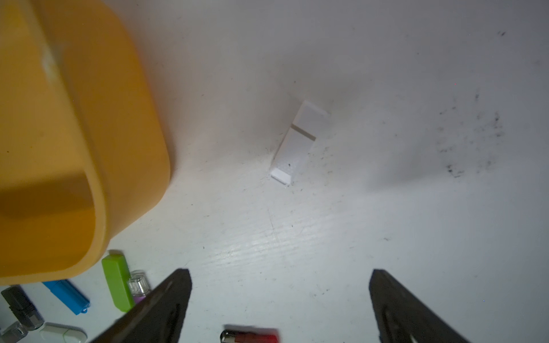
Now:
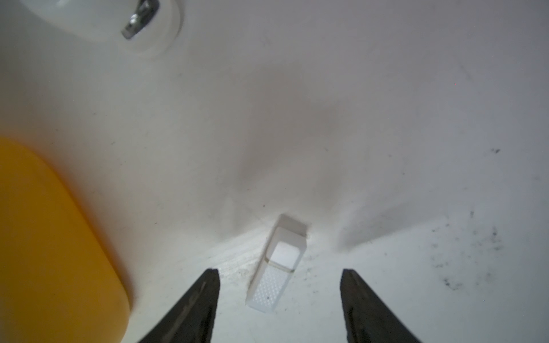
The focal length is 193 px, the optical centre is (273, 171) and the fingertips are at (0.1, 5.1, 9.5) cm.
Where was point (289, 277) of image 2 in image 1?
[310, 145]
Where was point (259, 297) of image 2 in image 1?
[281, 164]
